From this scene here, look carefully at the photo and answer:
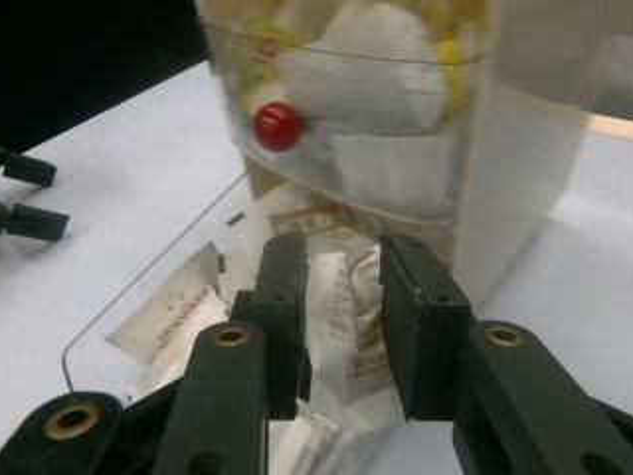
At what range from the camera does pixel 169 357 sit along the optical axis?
208 mm

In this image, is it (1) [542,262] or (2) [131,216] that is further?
(2) [131,216]

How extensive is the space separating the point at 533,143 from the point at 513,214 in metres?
0.04

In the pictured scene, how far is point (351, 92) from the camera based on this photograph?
133mm

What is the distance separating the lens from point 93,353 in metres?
0.25

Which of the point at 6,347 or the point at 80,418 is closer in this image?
the point at 80,418

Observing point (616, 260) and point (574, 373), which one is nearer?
point (574, 373)

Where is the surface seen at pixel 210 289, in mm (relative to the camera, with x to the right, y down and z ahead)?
(-54, 27, 218)

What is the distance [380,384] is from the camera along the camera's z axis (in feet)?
0.30

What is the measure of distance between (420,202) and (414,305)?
0.07 m

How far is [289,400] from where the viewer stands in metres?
0.08

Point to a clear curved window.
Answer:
[349, 109]

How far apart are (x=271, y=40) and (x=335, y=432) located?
145 millimetres

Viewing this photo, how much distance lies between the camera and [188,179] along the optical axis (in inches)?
14.78

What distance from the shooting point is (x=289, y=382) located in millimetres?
80

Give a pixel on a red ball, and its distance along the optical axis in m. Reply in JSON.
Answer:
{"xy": [275, 123], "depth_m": 0.145}

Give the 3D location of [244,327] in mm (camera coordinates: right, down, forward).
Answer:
(-13, 16, 75)

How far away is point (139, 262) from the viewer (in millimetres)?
306

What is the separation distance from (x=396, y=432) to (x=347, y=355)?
135mm

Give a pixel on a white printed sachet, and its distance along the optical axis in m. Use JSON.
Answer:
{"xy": [349, 315], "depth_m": 0.091}
